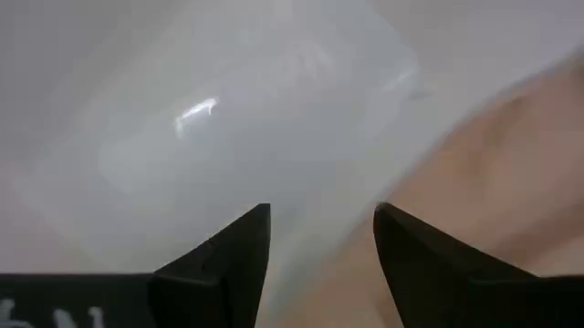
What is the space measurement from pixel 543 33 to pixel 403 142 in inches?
4.01

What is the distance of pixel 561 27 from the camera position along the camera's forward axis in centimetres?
16.4

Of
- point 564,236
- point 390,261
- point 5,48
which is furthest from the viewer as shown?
point 564,236

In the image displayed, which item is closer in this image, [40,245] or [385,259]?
[385,259]

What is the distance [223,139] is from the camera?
0.484ft

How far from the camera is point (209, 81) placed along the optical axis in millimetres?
146

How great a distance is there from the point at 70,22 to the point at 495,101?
221 millimetres

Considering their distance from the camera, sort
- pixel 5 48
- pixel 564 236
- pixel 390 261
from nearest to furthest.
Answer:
pixel 390 261, pixel 5 48, pixel 564 236

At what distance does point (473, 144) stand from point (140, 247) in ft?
0.595

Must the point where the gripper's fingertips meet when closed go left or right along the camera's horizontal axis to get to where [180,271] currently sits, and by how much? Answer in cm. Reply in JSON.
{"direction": "left", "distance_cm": 3.4}

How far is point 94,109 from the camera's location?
14.1cm

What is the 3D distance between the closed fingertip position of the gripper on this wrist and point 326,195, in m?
0.044

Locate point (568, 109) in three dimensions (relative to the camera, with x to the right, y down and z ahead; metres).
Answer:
(0.155, -0.032, 0.166)

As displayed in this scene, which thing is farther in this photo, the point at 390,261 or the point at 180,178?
the point at 180,178

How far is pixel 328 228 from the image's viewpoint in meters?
0.153

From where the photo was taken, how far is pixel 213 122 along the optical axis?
147 millimetres

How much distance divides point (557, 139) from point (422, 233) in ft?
0.485

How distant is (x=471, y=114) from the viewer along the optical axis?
0.525 ft

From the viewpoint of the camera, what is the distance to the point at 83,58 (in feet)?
0.460

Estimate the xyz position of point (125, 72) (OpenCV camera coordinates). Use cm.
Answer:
(-8.2, -4.5, 14.2)

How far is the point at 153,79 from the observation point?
144 millimetres

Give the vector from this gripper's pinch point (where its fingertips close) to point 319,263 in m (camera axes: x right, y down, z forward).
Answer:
(0.003, 0.032, 0.044)

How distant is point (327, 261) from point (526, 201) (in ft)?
0.385

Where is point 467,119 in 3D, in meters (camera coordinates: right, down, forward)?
(0.094, -0.025, 0.160)

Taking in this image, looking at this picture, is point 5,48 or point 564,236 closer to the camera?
point 5,48

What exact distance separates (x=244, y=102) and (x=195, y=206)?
57 mm

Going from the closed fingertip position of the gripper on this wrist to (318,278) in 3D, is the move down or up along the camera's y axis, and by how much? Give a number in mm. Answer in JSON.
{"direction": "down", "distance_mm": 40}
